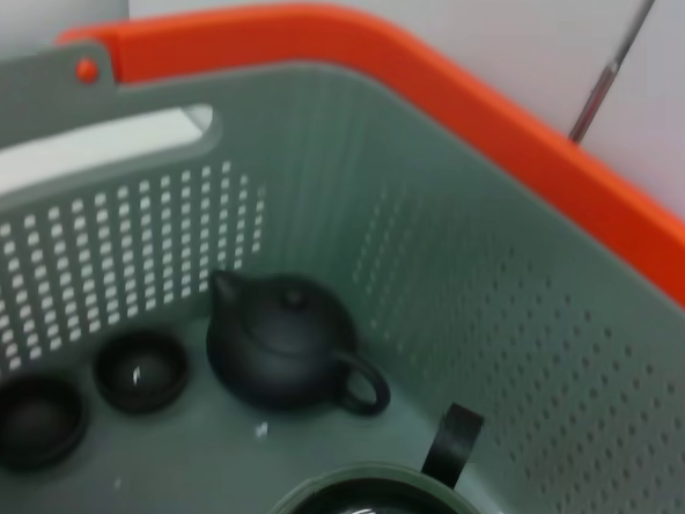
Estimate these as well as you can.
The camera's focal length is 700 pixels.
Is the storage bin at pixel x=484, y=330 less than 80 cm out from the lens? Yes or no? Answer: yes
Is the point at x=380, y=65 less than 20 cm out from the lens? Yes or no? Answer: no
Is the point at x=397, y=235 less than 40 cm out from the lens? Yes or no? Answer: yes
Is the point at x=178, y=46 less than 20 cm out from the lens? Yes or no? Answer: no
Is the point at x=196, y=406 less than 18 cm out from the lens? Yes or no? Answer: no
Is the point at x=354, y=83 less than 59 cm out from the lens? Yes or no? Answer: yes
